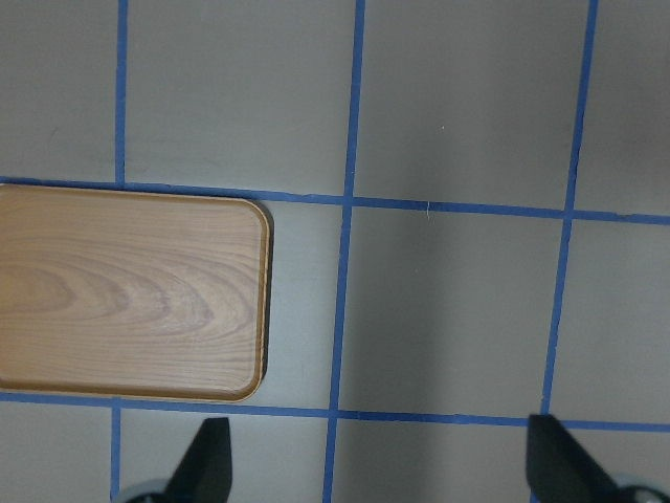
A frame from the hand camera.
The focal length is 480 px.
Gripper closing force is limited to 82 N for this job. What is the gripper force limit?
82 N
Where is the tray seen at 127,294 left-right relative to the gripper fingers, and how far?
Left: 0.240 metres
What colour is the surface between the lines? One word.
Grey
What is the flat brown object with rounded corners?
It looks like a tray.
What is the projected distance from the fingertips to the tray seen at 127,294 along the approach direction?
~0.362 metres
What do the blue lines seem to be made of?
They seem to be made of tape.
